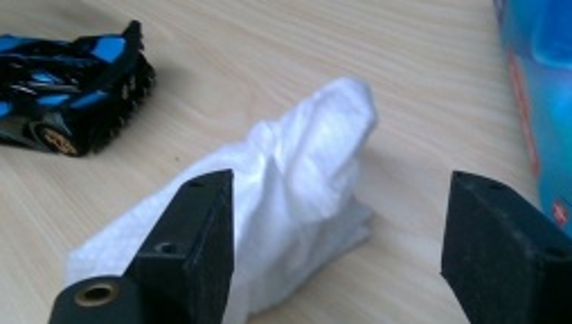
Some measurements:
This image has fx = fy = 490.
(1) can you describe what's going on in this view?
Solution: a black gripper is open around a crumpled white tissue or wipe on a light wood-look surface. a black and blue toy car sits at the upper left, and part of a bright blue object with some red on it shows along the right edge.
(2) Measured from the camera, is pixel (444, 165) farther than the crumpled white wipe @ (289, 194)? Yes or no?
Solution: Yes.
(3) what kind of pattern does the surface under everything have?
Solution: it has a pale wood grain pattern with fine streaks.
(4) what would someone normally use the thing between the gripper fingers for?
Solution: wiping or cleaning things up
